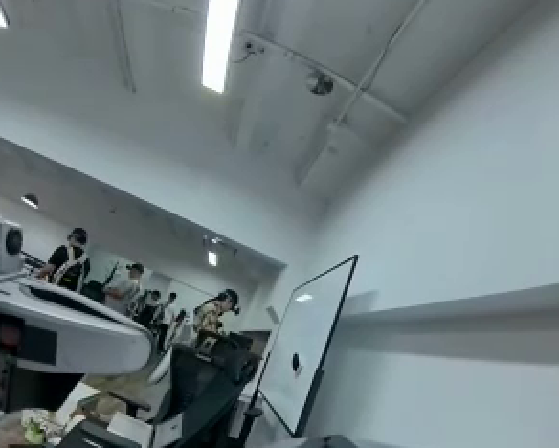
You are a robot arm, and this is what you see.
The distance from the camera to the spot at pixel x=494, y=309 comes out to 0.685 m.
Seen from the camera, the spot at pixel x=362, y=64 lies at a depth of 2.133 m.
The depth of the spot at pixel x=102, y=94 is 3.650 m.
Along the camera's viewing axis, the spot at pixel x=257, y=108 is 2.959 m out.
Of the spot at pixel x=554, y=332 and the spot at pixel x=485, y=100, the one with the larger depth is the spot at pixel x=485, y=100.
